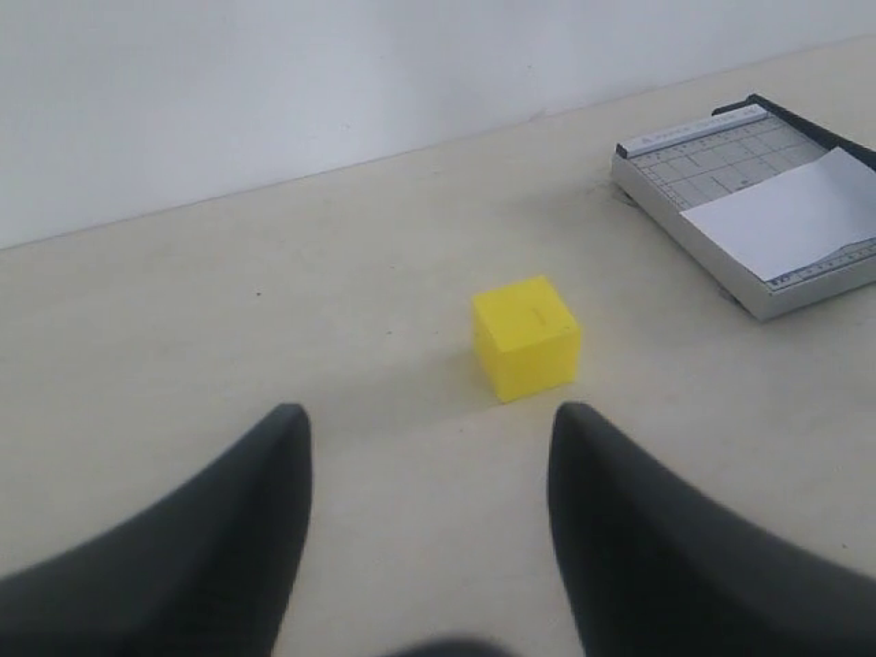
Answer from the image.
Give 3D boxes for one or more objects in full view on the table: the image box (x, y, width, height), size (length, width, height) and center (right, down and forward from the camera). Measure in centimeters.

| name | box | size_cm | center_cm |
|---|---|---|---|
| yellow cube | [472, 276, 108, 126] | [6.6, 6.3, 6.0] | [6.3, 1.3, 50.2] |

